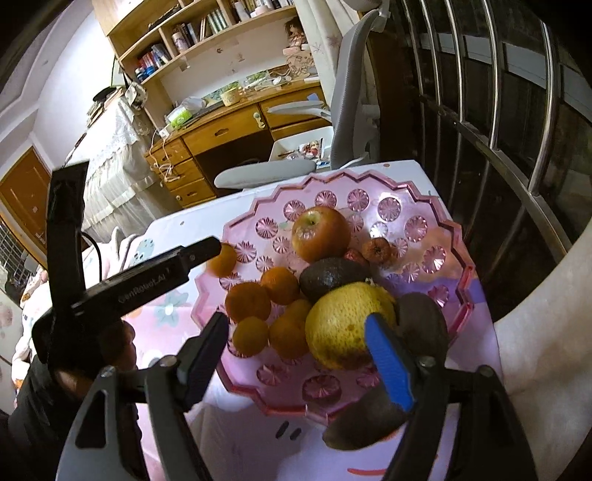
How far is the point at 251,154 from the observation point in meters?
1.536

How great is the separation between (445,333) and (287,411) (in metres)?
0.117

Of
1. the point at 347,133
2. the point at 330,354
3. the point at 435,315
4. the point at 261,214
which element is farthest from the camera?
the point at 347,133

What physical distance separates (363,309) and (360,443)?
0.289 feet

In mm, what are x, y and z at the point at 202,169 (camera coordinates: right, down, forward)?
(-579, -527, 1241)

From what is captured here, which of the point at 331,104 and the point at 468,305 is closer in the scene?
the point at 468,305

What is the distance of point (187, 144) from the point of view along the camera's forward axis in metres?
1.064

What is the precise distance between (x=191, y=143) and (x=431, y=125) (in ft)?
3.819

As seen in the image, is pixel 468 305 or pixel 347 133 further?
pixel 347 133

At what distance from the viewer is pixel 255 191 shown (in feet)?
1.455

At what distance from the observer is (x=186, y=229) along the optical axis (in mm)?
445

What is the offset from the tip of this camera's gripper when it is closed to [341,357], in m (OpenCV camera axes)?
(0.030, 0.035, 0.014)

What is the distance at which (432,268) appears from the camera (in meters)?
0.192

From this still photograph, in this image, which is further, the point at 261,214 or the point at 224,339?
the point at 261,214

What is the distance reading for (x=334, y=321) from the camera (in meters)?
0.147

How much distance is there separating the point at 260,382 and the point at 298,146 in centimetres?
87.4

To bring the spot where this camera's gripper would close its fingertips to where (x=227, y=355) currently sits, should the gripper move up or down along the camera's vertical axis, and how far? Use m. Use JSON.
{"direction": "down", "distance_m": 0.054}

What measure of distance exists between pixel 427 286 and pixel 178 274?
8.28 inches

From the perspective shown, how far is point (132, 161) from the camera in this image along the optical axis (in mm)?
1122

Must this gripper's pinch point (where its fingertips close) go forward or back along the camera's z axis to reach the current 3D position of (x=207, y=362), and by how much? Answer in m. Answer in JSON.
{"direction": "back", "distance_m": 0.052}

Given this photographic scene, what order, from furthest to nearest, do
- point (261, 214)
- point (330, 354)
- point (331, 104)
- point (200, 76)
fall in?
point (200, 76), point (331, 104), point (261, 214), point (330, 354)

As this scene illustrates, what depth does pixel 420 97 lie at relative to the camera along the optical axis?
0.459 m

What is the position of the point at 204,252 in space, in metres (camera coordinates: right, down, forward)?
(-0.075, -0.002, 0.172)

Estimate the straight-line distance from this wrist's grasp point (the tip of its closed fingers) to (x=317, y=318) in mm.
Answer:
35

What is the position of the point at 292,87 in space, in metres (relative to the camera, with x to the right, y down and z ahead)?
(-0.019, -0.774, 0.841)

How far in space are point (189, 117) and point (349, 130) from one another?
1182mm

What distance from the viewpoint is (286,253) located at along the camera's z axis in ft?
0.964
